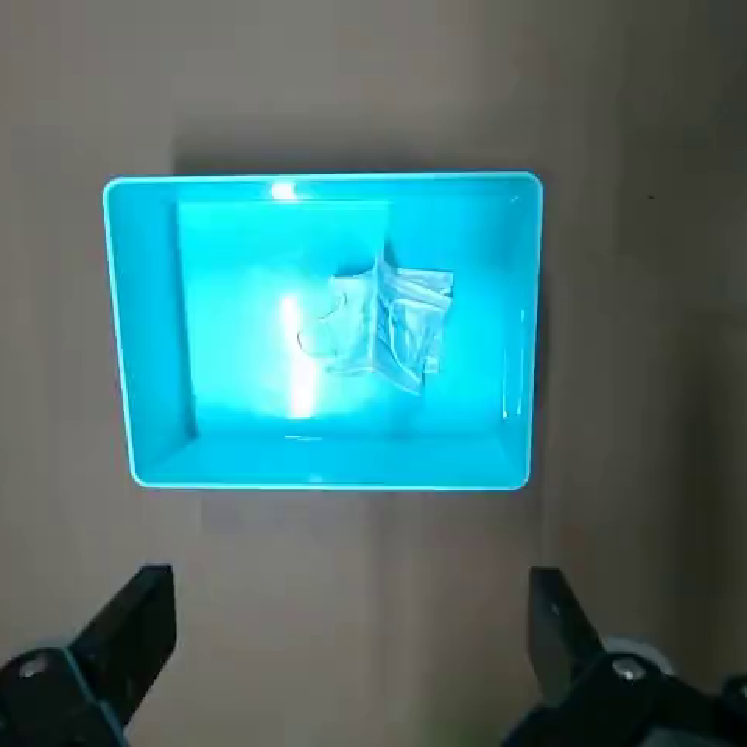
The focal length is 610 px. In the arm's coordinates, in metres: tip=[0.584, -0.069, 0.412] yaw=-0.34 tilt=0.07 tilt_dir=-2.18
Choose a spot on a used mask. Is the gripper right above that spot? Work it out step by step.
Used mask: at (392, 319)
Where the gripper would land: (392, 355)
Offset right in the picture ≈ -0.001 m
Offset up in the picture ≈ 0.032 m
Picture right, in the arm's axes = (cos(yaw), sin(yaw)) = (cos(-0.34), sin(-0.34)) = (0.943, -0.333)
Picture up, in the arm's axes = (-sin(yaw), cos(yaw)) = (0.333, 0.943)
Move = offset right * picture right + offset up * picture up = -0.001 * (0.943, -0.333) + 0.032 * (0.333, 0.943) = (0.010, 0.031) m
Goal = tip + move = (0.584, -0.069) + (0.010, 0.031) = (0.594, -0.038) m
Distance to move = sqrt(0.010^2 + 0.031^2) = 0.033 m
Lined up (within 0.02 m)? 0.033 >= 0.02, so no
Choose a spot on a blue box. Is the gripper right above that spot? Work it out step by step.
Blue box: at (340, 481)
Where the gripper would land: (392, 355)
Offset right in the picture ≈ -0.041 m
Offset up in the picture ≈ -0.092 m
Picture right, in the arm's axes = (cos(yaw), sin(yaw)) = (cos(-0.34), sin(-0.34)) = (0.943, -0.333)
Picture up, in the arm's axes = (-sin(yaw), cos(yaw)) = (0.333, 0.943)
Move = offset right * picture right + offset up * picture up = -0.041 * (0.943, -0.333) + (-0.092) * (0.333, 0.943) = (-0.069, -0.073) m
Goal = tip + move = (0.584, -0.069) + (-0.069, -0.073) = (0.515, -0.142) m
Distance to move = sqrt((-0.069)^2 + (-0.073)^2) = 0.100 m
Lined up (within 0.02 m)? 0.100 >= 0.02, so no
